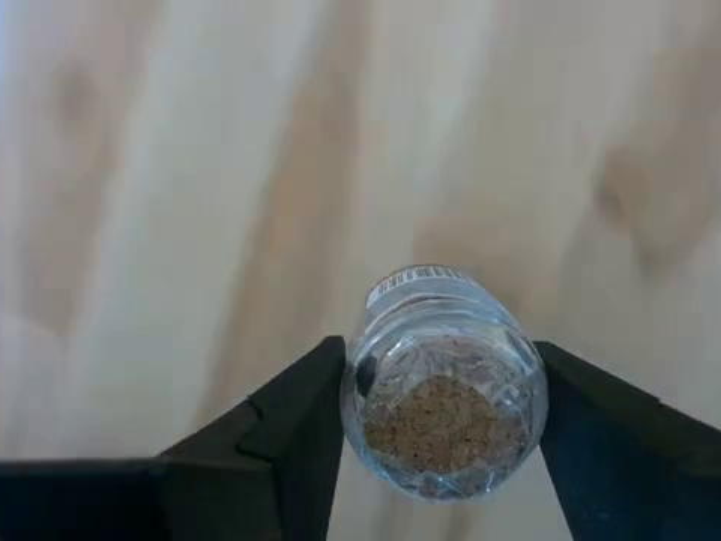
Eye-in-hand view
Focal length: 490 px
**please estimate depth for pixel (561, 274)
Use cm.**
approximately 14.6cm

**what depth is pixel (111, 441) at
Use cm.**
approximately 15.8cm

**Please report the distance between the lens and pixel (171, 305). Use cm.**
approximately 15.2cm

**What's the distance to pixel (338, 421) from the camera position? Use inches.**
approximately 3.6in

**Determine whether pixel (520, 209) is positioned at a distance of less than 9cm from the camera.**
no

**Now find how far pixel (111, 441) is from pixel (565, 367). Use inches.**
approximately 5.5in

